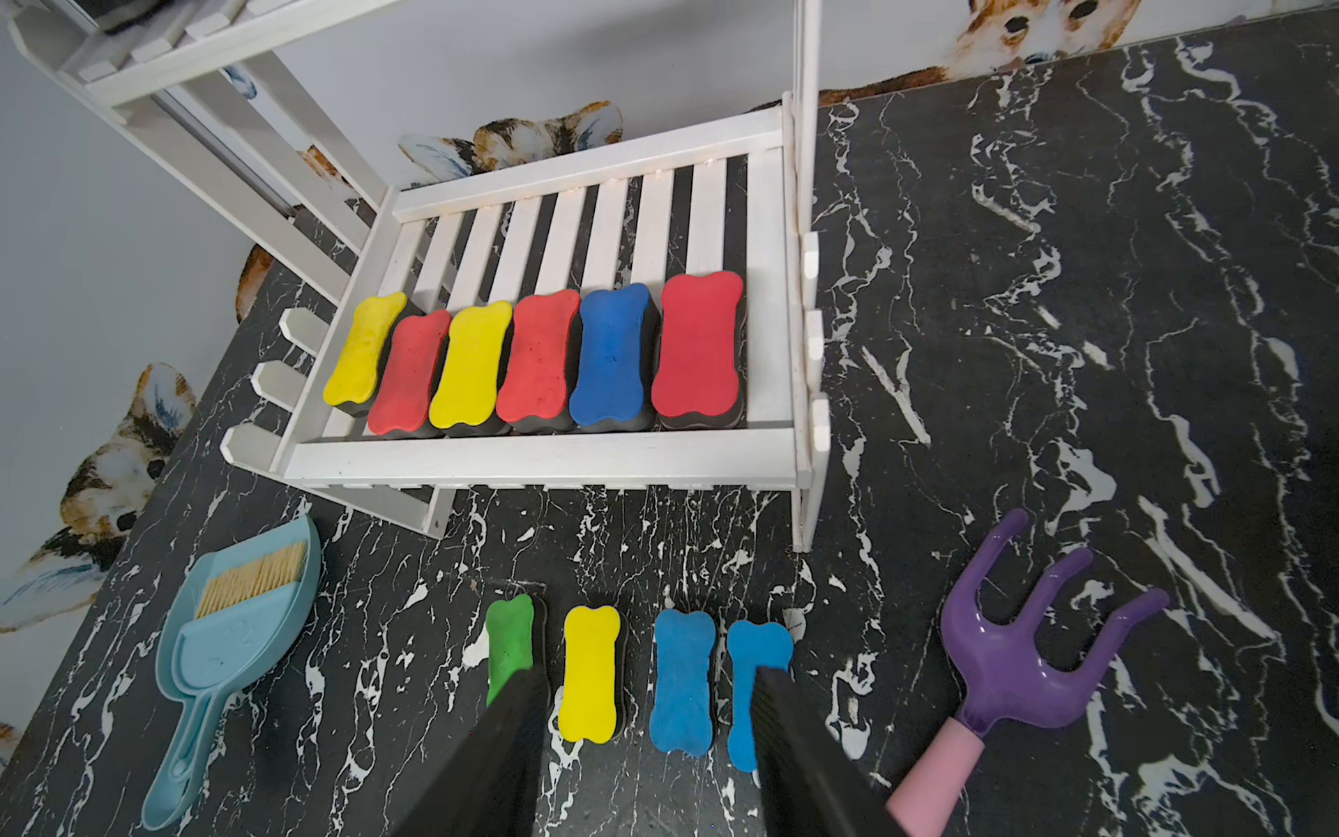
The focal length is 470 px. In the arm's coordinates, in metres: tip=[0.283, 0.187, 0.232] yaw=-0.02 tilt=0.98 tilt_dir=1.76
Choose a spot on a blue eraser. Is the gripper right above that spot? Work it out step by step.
Blue eraser: at (685, 632)
Going straight down, the gripper lands at: (756, 691)
Gap right in the picture ≈ -0.038 m
Gap up in the picture ≈ 0.029 m
Picture right, in the arm's axes = (cos(yaw), sin(yaw)) = (cos(-0.02), sin(-0.02)) = (1.000, -0.020)
Picture up, in the arm's axes = (-sin(yaw), cos(yaw)) = (0.020, 1.000)
Move = gap right × picture right + gap up × picture up = -0.038 × (1.000, -0.020) + 0.029 × (0.020, 1.000) = (-0.037, 0.030) m
Target = tip + move = (0.283, 0.187) + (-0.037, 0.030) = (0.246, 0.217) m
Length of the move = √((-0.037)² + 0.030²) = 0.048 m
Lined up (within 0.02 m)? 0.048 ≥ 0.02, so no
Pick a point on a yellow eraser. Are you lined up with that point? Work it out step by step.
Yellow eraser: at (588, 713)
Going straight down, the gripper lands at: (756, 691)
Gap right in the picture ≈ -0.100 m
Gap up in the picture ≈ -0.012 m
Picture right, in the arm's axes = (cos(yaw), sin(yaw)) = (cos(-0.02), sin(-0.02)) = (1.000, -0.020)
Picture up, in the arm's axes = (-sin(yaw), cos(yaw)) = (0.020, 1.000)
Move = gap right × picture right + gap up × picture up = -0.100 × (1.000, -0.020) + (-0.012) × (0.020, 1.000) = (-0.100, -0.010) m
Target = tip + move = (0.283, 0.187) + (-0.100, -0.010) = (0.183, 0.177) m
Length of the move = √((-0.100)² + (-0.010)²) = 0.100 m
Lined up (within 0.02 m)? 0.100 ≥ 0.02, so no
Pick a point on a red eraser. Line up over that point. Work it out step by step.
Red eraser: at (397, 413)
Going straight down, the gripper lands at: (756, 691)
Gap right in the picture ≈ -0.158 m
Gap up in the picture ≈ 0.117 m
Picture right, in the arm's axes = (cos(yaw), sin(yaw)) = (cos(-0.02), sin(-0.02)) = (1.000, -0.020)
Picture up, in the arm's axes = (-sin(yaw), cos(yaw)) = (0.020, 1.000)
Move = gap right × picture right + gap up × picture up = -0.158 × (1.000, -0.020) + 0.117 × (0.020, 1.000) = (-0.156, 0.120) m
Target = tip + move = (0.283, 0.187) + (-0.156, 0.120) = (0.127, 0.307) m
Length of the move = √((-0.156)² + 0.120²) = 0.197 m
Lined up to begin with (within 0.02 m)? 0.197 ≥ 0.02, so no
